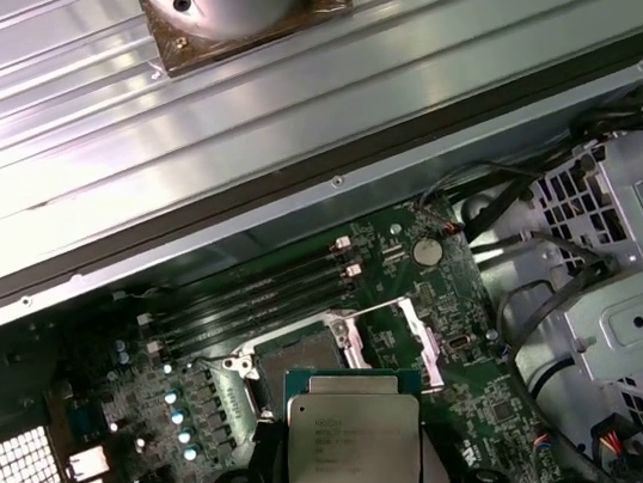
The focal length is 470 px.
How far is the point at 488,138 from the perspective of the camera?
199mm

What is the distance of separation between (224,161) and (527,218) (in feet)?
0.782

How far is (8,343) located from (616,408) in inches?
15.63

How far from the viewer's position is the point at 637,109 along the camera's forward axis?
0.253 meters

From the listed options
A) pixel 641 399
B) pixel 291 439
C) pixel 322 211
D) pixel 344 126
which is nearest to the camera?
pixel 291 439

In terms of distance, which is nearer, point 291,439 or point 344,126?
point 291,439

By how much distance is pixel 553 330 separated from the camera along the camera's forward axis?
341mm

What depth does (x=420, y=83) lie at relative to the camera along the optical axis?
37.8 cm

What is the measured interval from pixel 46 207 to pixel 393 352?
0.294 metres

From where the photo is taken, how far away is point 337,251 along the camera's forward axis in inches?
13.18

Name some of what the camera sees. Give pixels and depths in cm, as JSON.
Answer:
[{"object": "cpu", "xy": [351, 447], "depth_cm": 14.6}]

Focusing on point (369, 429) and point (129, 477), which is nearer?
point (369, 429)

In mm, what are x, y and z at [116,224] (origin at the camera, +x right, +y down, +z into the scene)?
(-161, -13, 371)

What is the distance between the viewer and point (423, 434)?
141 millimetres

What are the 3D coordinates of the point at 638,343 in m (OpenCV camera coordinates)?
(0.170, 0.055, 0.248)

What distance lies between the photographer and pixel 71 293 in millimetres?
194

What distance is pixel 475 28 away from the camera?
0.380 metres

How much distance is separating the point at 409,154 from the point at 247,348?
0.648 ft
